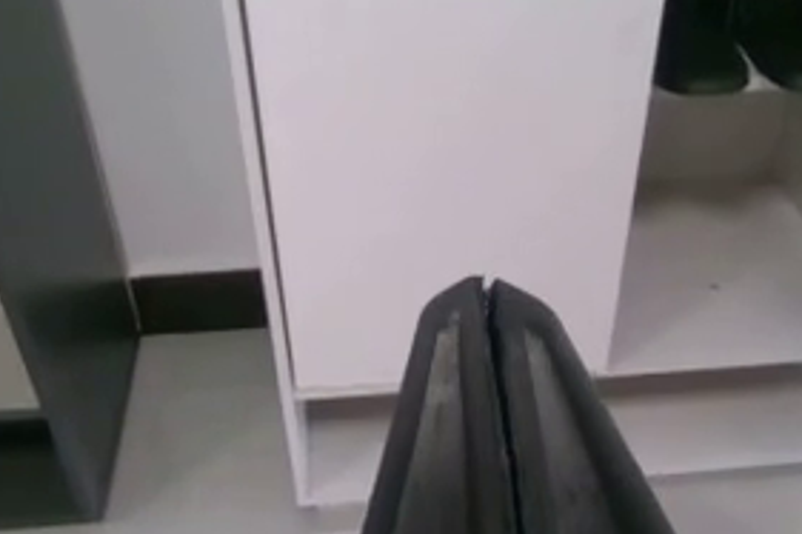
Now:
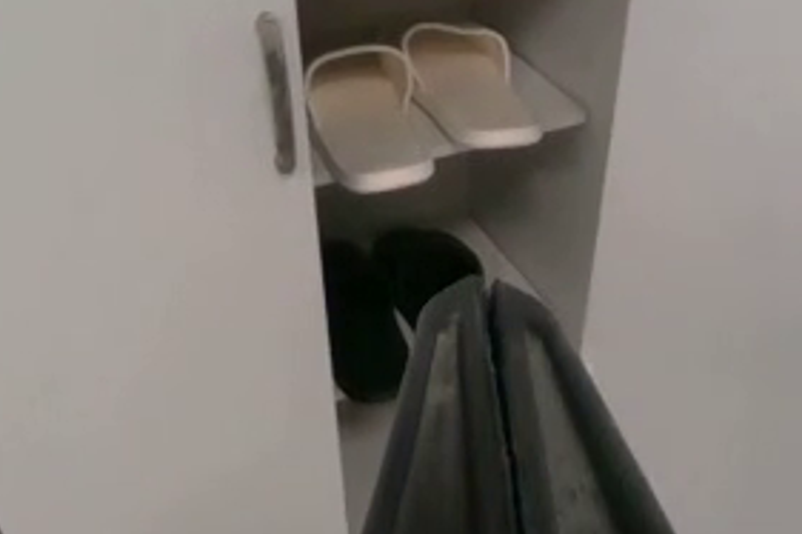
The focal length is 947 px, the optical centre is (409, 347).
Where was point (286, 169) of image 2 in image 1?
out of view
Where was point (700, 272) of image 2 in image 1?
out of view
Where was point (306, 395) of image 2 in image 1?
[630, 12]
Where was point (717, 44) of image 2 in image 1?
out of view
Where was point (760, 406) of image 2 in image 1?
out of view
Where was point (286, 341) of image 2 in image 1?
out of view
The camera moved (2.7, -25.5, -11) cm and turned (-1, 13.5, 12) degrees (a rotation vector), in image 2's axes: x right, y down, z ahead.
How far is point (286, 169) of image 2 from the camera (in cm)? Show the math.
In image 1: out of view, so can't triangulate
Depth by eye: about 55.1 cm
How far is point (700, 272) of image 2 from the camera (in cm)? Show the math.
In image 1: out of view, so can't triangulate
Depth by eye: about 70.7 cm
